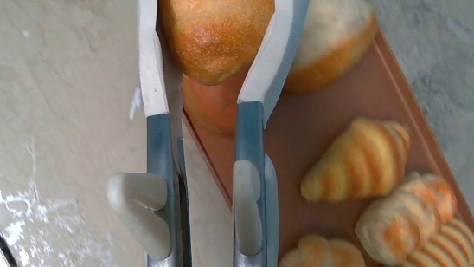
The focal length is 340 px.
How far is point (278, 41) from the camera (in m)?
0.093
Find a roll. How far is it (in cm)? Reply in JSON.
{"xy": [211, 17], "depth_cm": 10.3}
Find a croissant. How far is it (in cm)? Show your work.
Location: (358, 160)
Edges: (320, 159), (406, 162)
Size in pixels = √((406 − 320)² + (162 − 159)²) = 86 px
Real size ≈ 8.6 cm
Distance = focal length × real size / size in pixels = 340 × 8.6 / 86 = 34.0 cm
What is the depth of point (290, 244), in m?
0.343
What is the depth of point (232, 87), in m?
0.292
